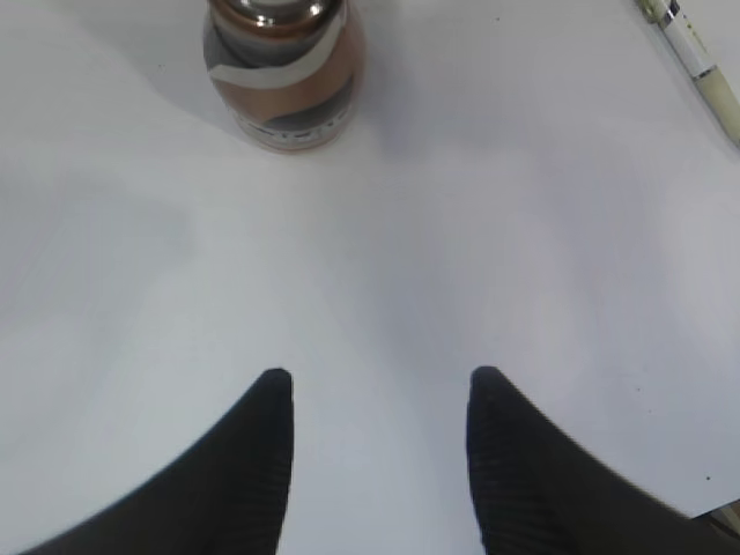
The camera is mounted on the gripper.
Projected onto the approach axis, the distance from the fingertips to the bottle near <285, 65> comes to 75 mm.
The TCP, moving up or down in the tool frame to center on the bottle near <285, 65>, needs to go 66 mm up.
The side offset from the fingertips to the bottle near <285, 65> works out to 28 mm to the left.
